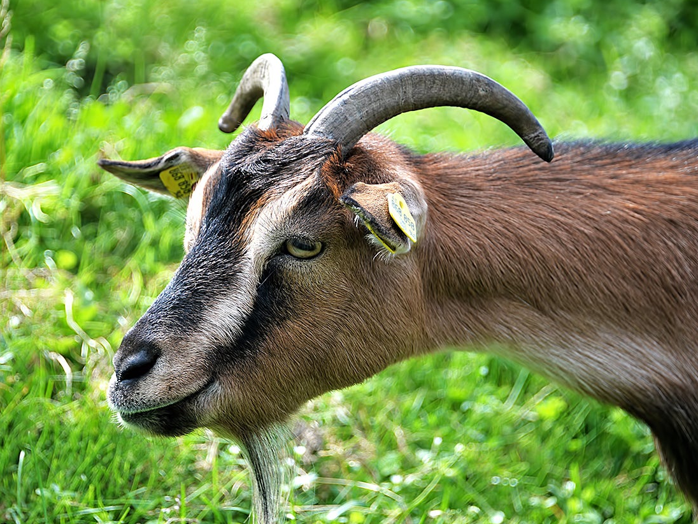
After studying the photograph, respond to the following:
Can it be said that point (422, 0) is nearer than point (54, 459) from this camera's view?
No

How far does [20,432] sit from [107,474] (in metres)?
0.40

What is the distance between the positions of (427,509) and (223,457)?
92 cm

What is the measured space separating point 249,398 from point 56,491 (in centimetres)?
127

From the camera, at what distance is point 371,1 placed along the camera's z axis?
53.4 ft

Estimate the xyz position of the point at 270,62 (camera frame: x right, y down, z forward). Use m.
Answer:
(-0.30, -0.77, 7.57)

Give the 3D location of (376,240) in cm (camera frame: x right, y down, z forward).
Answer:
(9, -7, 626)

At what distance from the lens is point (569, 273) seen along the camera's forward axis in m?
6.94

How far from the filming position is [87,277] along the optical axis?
9.58 metres

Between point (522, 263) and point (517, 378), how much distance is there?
10.8 feet

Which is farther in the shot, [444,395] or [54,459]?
[444,395]

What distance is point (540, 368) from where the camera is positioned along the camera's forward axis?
7.14 meters

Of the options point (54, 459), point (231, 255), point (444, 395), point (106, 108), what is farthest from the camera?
point (106, 108)

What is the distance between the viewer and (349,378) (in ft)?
22.4

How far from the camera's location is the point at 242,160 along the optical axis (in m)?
6.64

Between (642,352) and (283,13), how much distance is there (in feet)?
26.4

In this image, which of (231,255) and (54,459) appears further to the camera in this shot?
(54,459)

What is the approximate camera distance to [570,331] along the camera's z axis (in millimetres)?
6996

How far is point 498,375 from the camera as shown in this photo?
400 inches

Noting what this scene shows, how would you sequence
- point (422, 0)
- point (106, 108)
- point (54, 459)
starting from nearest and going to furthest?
point (54, 459), point (106, 108), point (422, 0)

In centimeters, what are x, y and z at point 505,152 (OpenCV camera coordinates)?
(61, -42, 764)

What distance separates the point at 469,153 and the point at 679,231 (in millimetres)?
1156

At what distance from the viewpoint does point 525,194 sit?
283 inches
